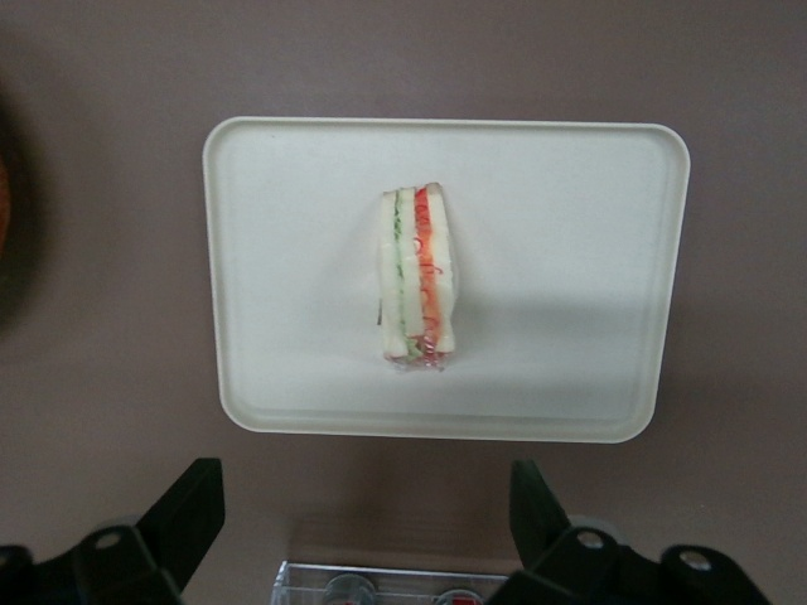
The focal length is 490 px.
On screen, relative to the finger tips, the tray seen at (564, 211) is higher.
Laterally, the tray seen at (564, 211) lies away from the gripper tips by 14 centimeters right.
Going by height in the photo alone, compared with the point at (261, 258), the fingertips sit lower.
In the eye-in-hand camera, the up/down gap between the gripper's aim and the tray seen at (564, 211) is 9 centimeters up.
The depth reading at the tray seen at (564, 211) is 39 centimeters.
